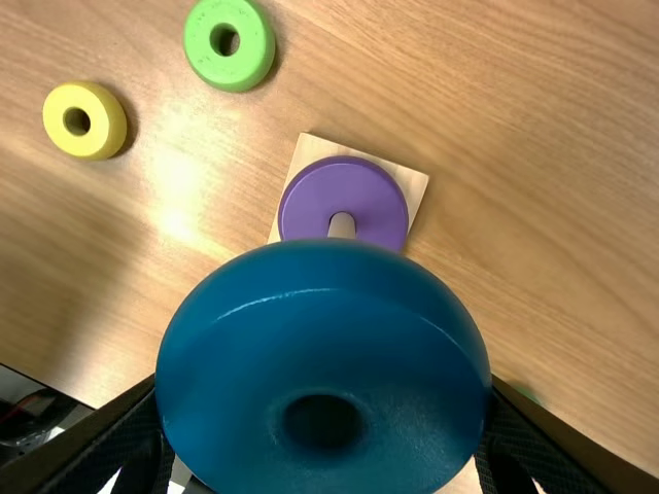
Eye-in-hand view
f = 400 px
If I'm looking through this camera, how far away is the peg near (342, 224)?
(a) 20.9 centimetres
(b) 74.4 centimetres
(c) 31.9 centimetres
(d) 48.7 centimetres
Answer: (a)
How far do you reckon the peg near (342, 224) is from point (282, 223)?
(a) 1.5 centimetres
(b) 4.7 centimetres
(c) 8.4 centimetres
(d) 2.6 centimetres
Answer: (b)
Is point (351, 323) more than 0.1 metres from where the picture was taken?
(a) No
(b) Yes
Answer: (a)
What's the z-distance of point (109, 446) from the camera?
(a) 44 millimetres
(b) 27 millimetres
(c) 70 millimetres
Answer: (c)
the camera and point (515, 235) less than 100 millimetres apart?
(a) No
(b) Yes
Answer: (a)
